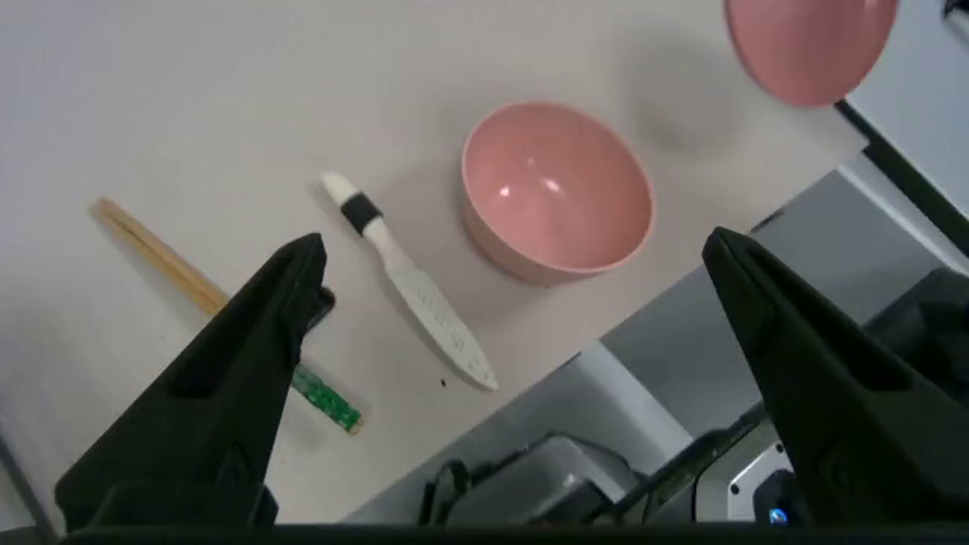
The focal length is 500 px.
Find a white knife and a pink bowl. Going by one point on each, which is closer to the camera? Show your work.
White knife: at (421, 295), depth ≈ 35.6 cm
Pink bowl: at (556, 183), depth ≈ 41.7 cm
Compare the depths: 35.6 < 41.7
Closer to the camera: white knife
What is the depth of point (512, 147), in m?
0.39
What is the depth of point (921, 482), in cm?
6.7
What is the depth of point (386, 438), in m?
0.32
